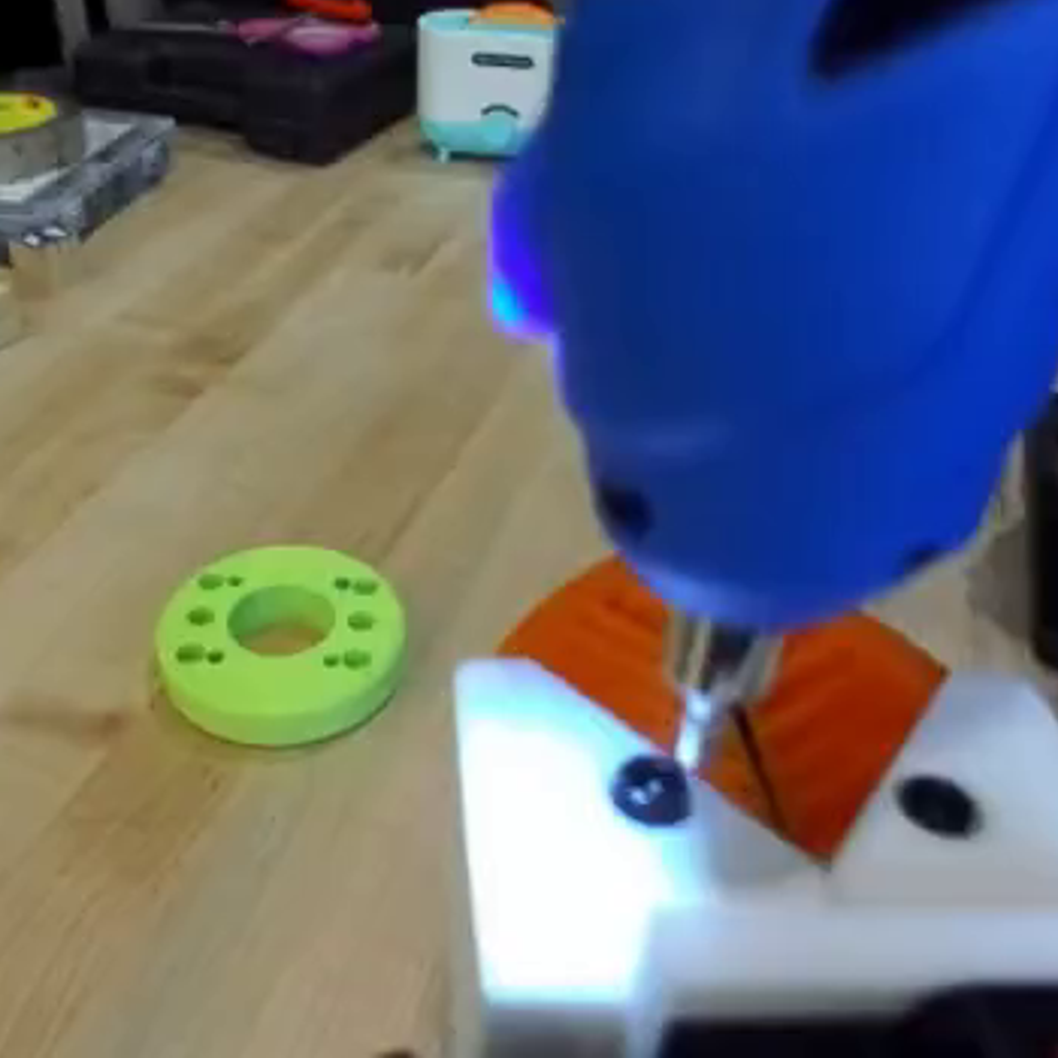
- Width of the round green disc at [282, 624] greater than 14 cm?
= no
